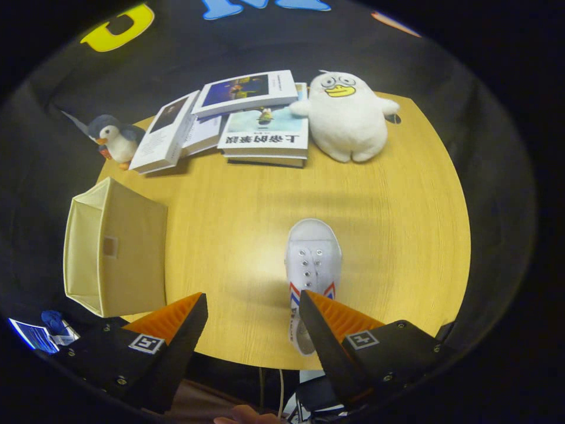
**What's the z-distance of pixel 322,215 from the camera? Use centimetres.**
roughly 33.2 cm

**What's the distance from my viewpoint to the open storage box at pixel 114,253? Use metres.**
roughly 0.213 m

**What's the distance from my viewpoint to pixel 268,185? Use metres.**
roughly 0.367 m

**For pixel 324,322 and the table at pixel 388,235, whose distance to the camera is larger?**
the table at pixel 388,235

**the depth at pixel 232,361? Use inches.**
roughly 9.7 in

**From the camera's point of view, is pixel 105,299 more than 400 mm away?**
no

